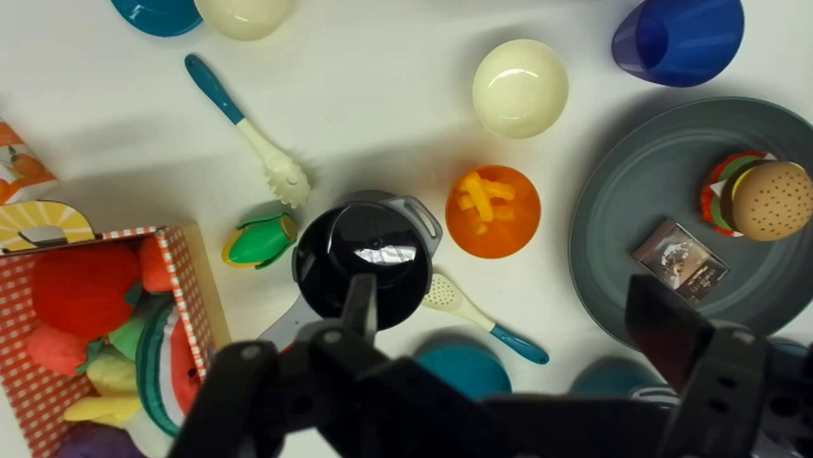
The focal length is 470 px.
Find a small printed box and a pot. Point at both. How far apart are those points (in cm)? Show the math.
Small printed box: pixel (683, 261), depth ≈ 44.5 cm
Pot: pixel (399, 289), depth ≈ 44.6 cm
Gap across the image ≈ 27.2 cm
Depth gap = 44.6 - 44.5 = 0.1 cm
Total distance = √(gap across the image² + depth gap²) = √(27.2² + 0.1²) = 27.2 cm
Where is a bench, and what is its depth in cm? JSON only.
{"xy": [380, 83], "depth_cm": 42.6}
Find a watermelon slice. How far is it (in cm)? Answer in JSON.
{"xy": [178, 369], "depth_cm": 41.0}
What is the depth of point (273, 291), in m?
0.487
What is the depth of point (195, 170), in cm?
45.1
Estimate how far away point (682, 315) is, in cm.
12.7
